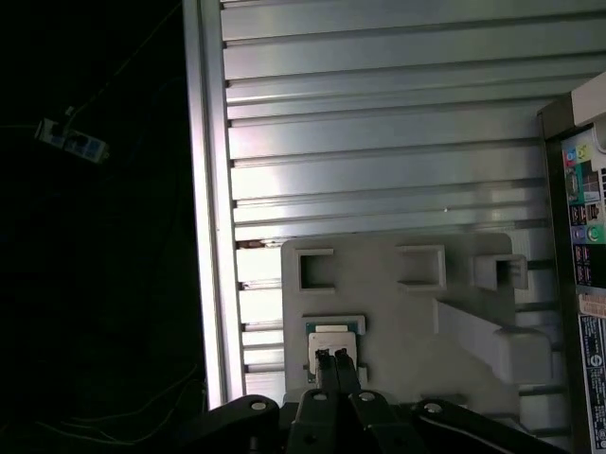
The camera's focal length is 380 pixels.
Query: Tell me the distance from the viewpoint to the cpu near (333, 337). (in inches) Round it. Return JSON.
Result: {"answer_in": 13}
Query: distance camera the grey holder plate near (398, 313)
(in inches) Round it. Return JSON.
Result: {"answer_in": 14}
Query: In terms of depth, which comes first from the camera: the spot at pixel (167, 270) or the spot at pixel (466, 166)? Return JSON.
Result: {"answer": "spot at pixel (466, 166)"}
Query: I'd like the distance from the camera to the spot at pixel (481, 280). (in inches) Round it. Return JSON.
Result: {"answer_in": 13}
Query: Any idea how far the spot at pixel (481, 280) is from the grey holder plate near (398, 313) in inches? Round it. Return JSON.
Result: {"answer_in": 3}
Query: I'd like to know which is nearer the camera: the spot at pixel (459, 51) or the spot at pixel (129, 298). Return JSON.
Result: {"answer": "spot at pixel (459, 51)"}
